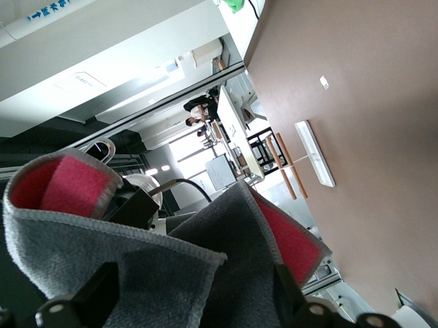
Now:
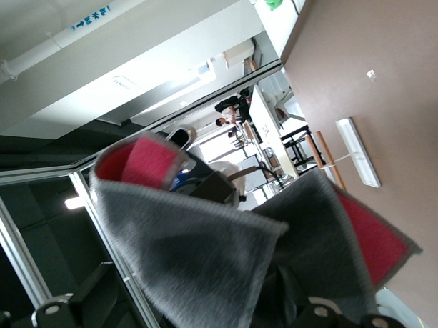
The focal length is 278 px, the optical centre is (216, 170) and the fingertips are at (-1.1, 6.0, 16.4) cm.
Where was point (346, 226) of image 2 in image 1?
[270, 238]
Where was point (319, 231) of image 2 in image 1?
[247, 245]
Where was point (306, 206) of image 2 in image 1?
[234, 221]
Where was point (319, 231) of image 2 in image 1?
[246, 246]
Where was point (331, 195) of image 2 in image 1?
[256, 209]
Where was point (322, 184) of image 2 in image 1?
[247, 199]
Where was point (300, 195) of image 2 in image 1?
[227, 210]
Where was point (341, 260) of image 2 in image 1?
[266, 274]
